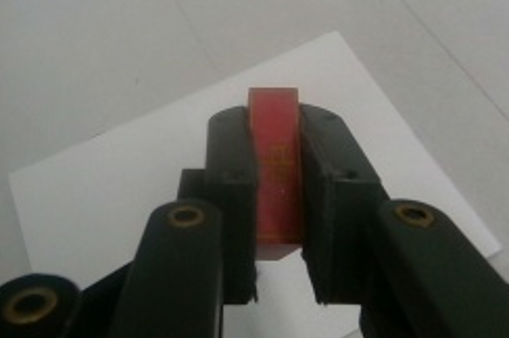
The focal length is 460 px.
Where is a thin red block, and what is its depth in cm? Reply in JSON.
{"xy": [274, 167], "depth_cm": 9.5}
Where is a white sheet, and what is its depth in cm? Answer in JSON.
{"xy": [103, 182], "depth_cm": 17.3}
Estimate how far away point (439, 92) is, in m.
0.182
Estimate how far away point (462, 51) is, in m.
0.191
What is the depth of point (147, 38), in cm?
20.5
